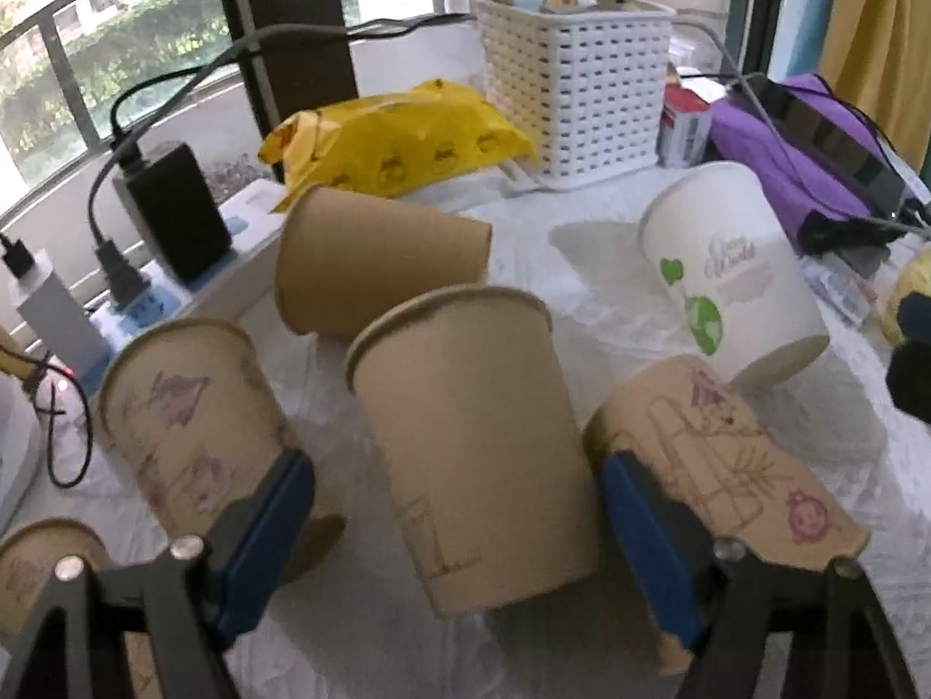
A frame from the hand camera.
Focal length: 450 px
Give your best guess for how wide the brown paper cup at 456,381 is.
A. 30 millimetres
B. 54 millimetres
B
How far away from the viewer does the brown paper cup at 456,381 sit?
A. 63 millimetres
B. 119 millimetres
B
